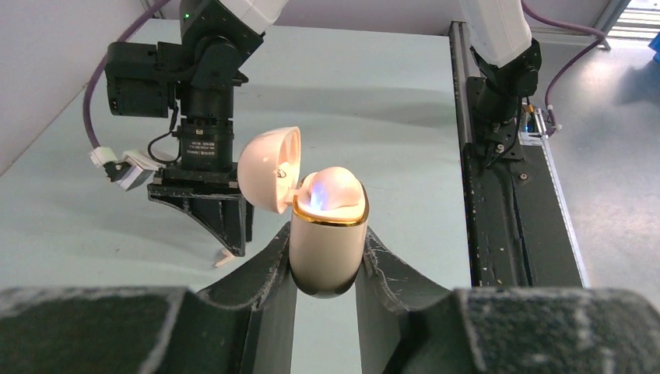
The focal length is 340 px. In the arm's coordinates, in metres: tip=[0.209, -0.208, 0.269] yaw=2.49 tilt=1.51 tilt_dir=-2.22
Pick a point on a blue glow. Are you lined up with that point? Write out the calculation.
Blue glow: pixel (317, 199)
Spot straight below the gripper: (341, 351)
Error right in the picture ≈ 0.000 m
Error up in the picture ≈ -0.020 m, after correcting for the viewing angle (in raw pixels, the point is above the landing spot)
Picture right, in the arm's axes = (cos(yaw), sin(yaw)) = (cos(2.49), sin(2.49)) = (-0.795, 0.606)
Picture up, in the arm's axes = (-sin(yaw), cos(yaw)) = (-0.606, -0.795)
Move = error right × picture right + error up × picture up = 0.000 × (-0.795, 0.606) + (-0.020) × (-0.606, -0.795) = (0.012, 0.016) m
New position = tip + move = (0.209, -0.208) + (0.012, 0.016) = (0.221, -0.192) m
Distance to move = √(0.012² + 0.016²) = 0.02000 m
Lined up (within 0.02 m)? 0.02000 ≥ 0.02, so no
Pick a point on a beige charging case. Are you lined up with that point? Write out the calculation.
Beige charging case: pixel (326, 241)
Spot straight below the gripper: (341, 351)
Error right in the picture ≈ 0.002 m
Error up in the picture ≈ -0.031 m, after correcting for the viewing angle (in raw pixels, the point is above the landing spot)
Picture right, in the arm's axes = (cos(yaw), sin(yaw)) = (cos(2.49), sin(2.49)) = (-0.795, 0.606)
Picture up, in the arm's axes = (-sin(yaw), cos(yaw)) = (-0.606, -0.795)
Move = error right × picture right + error up × picture up = 0.002 × (-0.795, 0.606) + (-0.031) × (-0.606, -0.795) = (0.017, 0.026) m
New position = tip + move = (0.209, -0.208) + (0.017, 0.026) = (0.226, -0.182) m
Distance to move = √(0.017² + 0.026²) = 0.031 m
Lined up (within 0.02 m)? 0.031 ≥ 0.02, so no
